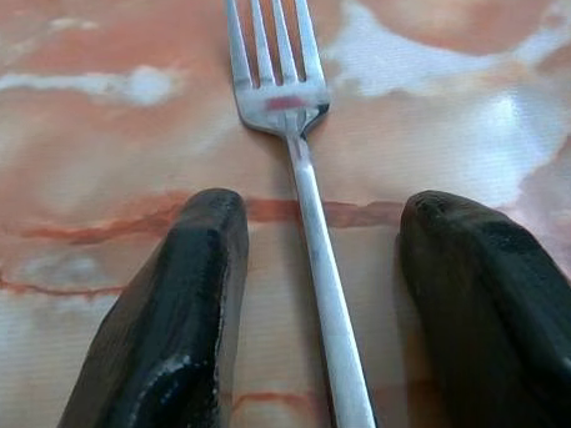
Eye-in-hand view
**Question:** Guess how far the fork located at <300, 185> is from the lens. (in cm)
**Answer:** ~11.2 cm.

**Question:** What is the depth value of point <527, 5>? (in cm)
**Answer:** ~15.2 cm.

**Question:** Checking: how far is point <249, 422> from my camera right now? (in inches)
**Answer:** ~3.3 in.

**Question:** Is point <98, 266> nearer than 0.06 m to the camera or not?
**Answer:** No.

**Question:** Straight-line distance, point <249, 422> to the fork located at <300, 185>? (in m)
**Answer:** ~0.051 m.

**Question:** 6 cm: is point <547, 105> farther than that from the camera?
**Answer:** Yes.

